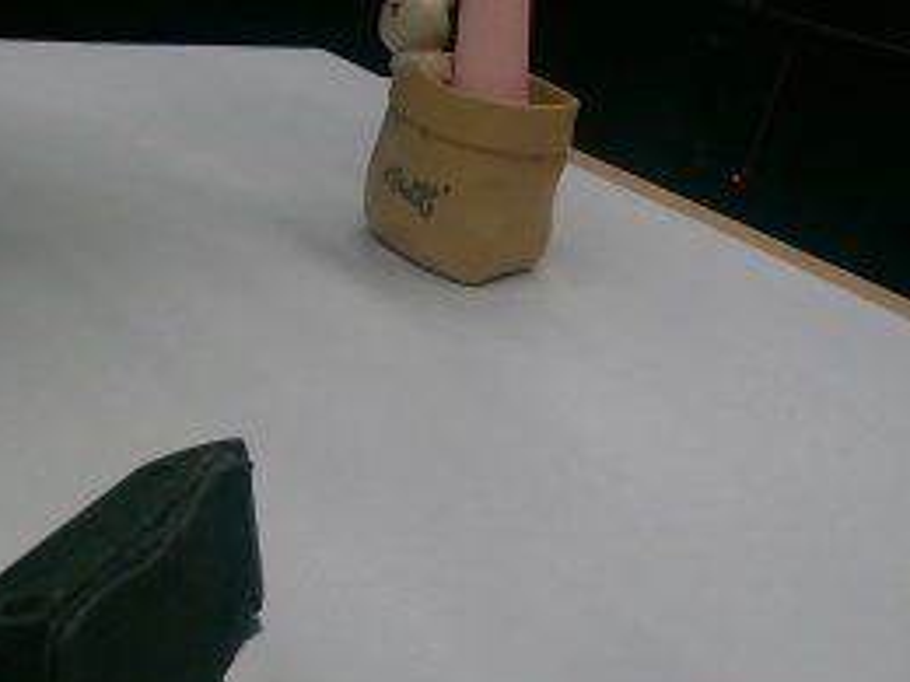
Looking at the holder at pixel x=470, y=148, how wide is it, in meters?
Something like 0.077 m.
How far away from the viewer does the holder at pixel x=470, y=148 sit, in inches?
It's roughly 11.6 in from the lens.
